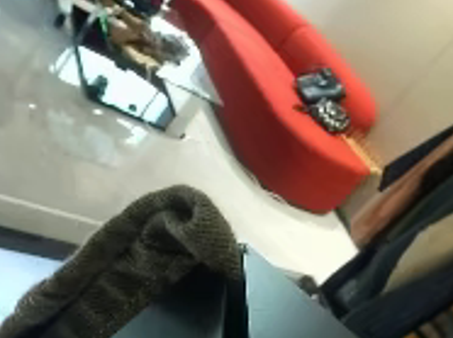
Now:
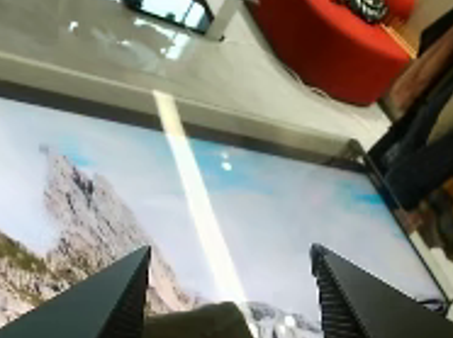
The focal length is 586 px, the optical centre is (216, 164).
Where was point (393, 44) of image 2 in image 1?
[353, 156]
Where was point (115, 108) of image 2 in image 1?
[42, 237]
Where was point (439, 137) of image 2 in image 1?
[399, 284]
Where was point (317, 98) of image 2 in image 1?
[274, 203]
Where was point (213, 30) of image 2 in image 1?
[173, 127]
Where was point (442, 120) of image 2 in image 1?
[402, 265]
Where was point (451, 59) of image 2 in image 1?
[414, 199]
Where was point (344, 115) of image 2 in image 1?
[300, 223]
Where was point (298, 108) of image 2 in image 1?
[254, 213]
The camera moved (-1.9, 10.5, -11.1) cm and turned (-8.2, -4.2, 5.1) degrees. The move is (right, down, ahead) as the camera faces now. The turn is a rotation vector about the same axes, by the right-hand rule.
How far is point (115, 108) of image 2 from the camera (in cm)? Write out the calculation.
In image 1: (42, 237)
Lens distortion: small
Corrected for the turn = (42, 237) rotated by (8.2, 4.2, -5.1) degrees = (92, 165)
Parallax in y = 165 - 108 = 57 px
Pixels from centre = 165 - 164 = 1 px
Depth = (focal length * move down - pixels from centre * move ahead) / parallax = (586 * 10.5 - 1 * (-11.1)) / 57 = (6153 - (-11.1)) / 57 = 6164.1 / 57 = 108.1 cm
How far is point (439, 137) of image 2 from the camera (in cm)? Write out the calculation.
In image 1: (399, 284)
Lens distortion: small
Corrected for the turn = (399, 284) rotated by (8.2, 4.2, -5.1) degrees = (450, 182)
Parallax in y = 182 - 137 = 45 px
Pixels from centre = 182 - 164 = 18 px
Depth = (focal length * move down - pixels from centre * move ahead) / parallax = (586 * 10.5 - 18 * (-11.1)) / 45 = (6153 - (-199.8)) / 45 = 6352.8 / 45 = 141.2 cm
